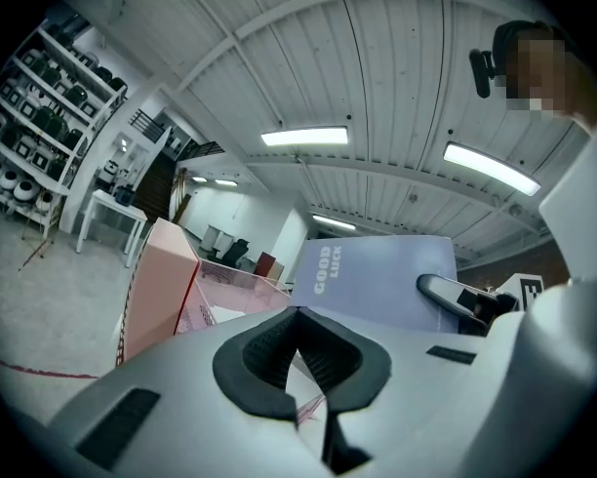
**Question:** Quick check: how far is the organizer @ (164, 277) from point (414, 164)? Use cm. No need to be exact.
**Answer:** 250 centimeters

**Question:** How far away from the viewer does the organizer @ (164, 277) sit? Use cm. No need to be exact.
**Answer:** 12 centimeters

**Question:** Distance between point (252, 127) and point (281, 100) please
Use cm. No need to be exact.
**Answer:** 89 centimeters

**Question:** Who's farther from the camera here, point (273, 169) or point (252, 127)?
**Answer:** point (273, 169)

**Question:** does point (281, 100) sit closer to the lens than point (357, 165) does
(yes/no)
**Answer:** yes

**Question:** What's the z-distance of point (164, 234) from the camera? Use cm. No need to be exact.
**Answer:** 17 centimeters

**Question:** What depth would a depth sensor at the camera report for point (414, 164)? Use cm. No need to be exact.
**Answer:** 158 centimeters

